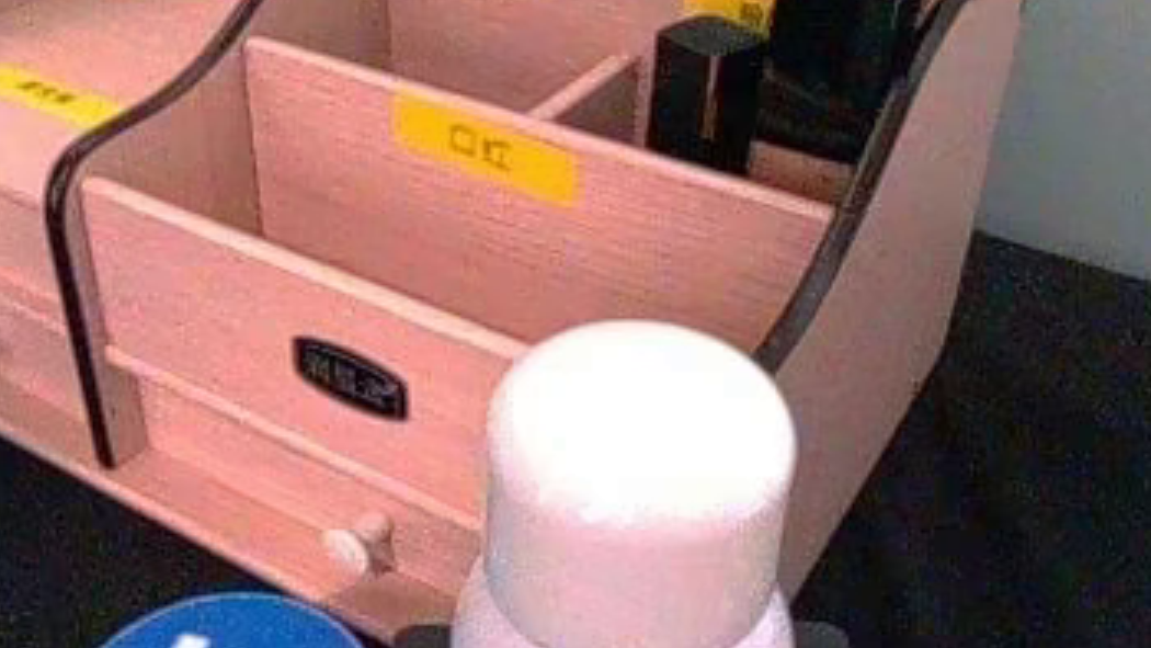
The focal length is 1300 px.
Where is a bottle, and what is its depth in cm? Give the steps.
Position in the image: (619, 643)
Edges: (452, 638), (790, 642)
Span in the image = √((790 − 452)² + (642 − 638)²) = 338 px
Physical span ≈ 3.8 cm
Distance = focal length × physical span ÷ span in the image = 1300 × 3.8 ÷ 338 = 14.6 cm
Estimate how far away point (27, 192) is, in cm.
30.5
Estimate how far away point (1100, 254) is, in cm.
45.8
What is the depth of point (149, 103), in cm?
31.1
